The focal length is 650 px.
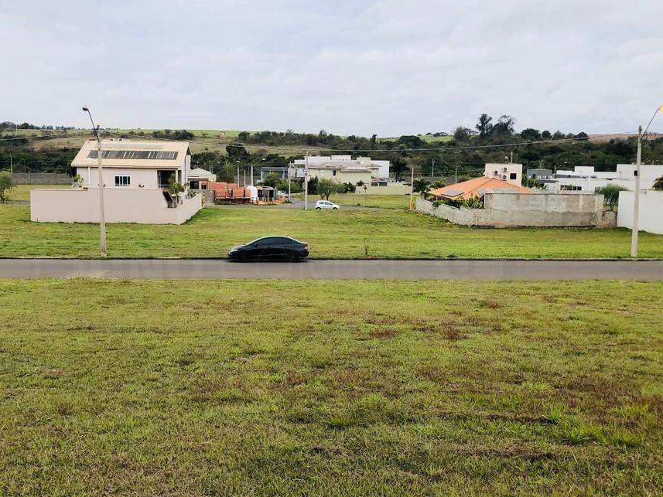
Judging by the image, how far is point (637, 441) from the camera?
8.26m

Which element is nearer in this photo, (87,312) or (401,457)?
(401,457)

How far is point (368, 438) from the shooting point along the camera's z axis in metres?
8.11

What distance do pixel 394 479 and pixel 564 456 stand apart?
217 cm

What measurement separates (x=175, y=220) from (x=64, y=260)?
20.0m

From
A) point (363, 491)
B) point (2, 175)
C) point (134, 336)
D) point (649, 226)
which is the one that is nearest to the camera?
point (363, 491)

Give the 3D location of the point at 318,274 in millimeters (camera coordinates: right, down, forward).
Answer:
(-545, 1015, 25813)

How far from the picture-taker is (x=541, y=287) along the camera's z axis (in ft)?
75.4

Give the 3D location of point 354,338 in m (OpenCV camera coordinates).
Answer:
(0.48, 1.93, 13.99)

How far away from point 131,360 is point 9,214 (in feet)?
151

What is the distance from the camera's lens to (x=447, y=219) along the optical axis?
55.5m

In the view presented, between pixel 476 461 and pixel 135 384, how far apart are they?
541 cm

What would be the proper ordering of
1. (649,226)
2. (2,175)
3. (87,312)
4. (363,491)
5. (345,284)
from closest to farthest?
(363,491) < (87,312) < (345,284) < (649,226) < (2,175)

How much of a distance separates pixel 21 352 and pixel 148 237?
25.9 meters

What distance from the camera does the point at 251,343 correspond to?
13271 mm

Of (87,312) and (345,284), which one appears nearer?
(87,312)

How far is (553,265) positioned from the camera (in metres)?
29.4

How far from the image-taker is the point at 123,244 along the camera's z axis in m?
33.7

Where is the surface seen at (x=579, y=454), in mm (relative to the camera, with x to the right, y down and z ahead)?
(2865, 2405, 7843)

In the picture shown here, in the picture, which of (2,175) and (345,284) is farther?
(2,175)

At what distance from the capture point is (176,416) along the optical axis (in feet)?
28.4

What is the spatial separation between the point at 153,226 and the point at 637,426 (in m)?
40.1

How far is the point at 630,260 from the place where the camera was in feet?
103
